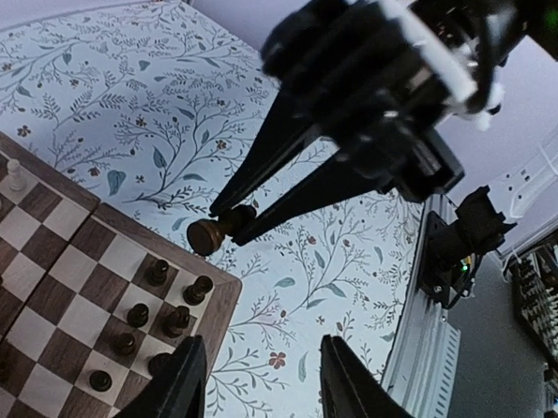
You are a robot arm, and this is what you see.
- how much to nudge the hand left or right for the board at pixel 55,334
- 144 mm to the left.
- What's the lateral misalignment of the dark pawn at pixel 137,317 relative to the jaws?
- 89 mm to the left.
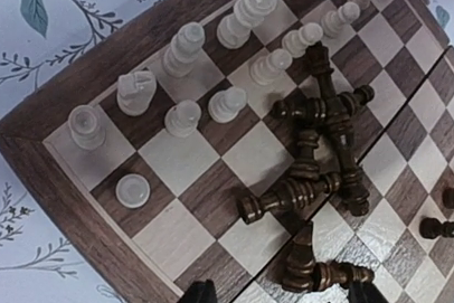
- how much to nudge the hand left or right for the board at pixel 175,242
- 53 mm to the left.
